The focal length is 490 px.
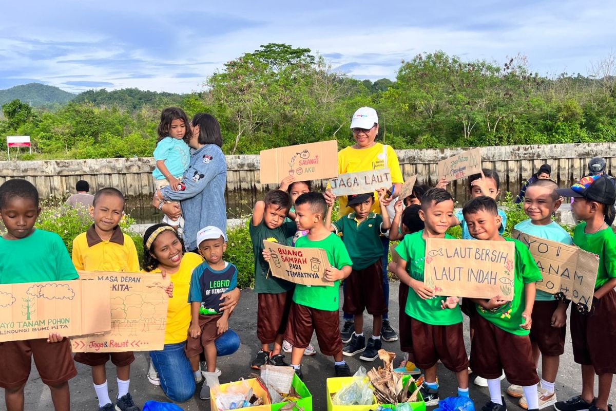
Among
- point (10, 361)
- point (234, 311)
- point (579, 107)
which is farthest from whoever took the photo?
point (579, 107)

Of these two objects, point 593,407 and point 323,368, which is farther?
point 323,368

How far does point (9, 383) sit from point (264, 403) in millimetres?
1775

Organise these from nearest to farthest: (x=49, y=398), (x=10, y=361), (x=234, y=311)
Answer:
1. (x=10, y=361)
2. (x=49, y=398)
3. (x=234, y=311)

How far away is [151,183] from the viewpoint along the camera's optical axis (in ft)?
66.2

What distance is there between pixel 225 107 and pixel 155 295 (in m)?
20.7

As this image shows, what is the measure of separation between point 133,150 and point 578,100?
2155 cm

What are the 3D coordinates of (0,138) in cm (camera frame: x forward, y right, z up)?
(2497, -1574, 343)

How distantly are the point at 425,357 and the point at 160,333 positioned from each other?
2101mm

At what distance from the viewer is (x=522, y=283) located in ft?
12.0

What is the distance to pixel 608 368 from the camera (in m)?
3.58

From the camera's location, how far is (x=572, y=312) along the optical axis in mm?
3785

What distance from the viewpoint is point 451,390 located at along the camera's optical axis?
4238mm

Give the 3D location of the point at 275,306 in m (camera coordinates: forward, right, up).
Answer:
(4.65, -0.31, -0.97)

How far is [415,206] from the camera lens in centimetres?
459

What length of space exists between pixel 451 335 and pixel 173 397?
7.80ft

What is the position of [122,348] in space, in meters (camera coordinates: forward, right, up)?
(3.83, -1.46, -1.12)

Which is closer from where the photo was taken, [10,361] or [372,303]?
[10,361]

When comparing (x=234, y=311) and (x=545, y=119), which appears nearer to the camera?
(x=234, y=311)

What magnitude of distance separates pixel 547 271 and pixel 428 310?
943 mm

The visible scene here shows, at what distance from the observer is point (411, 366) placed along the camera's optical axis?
432 cm

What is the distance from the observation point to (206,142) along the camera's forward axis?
5.25 metres

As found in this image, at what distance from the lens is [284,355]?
490 cm
